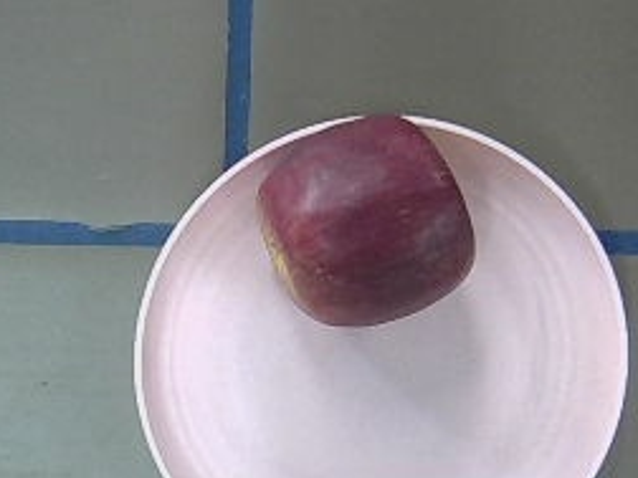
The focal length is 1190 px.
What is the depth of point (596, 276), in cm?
47.2
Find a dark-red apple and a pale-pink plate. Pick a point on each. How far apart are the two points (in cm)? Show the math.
Dark-red apple: pixel (365, 221), depth ~ 41.6 cm
Pale-pink plate: pixel (375, 476), depth ~ 50.4 cm
Difference in the image plane ~ 10.0 cm
Depth difference = 50.4 - 41.6 = 8.8 cm
Total distance = sqrt(difference in the image plane**2 + depth difference**2) = sqrt(10.0**2 + 8.8**2) = 13.3 cm
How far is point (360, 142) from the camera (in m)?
0.423
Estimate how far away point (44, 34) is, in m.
0.486
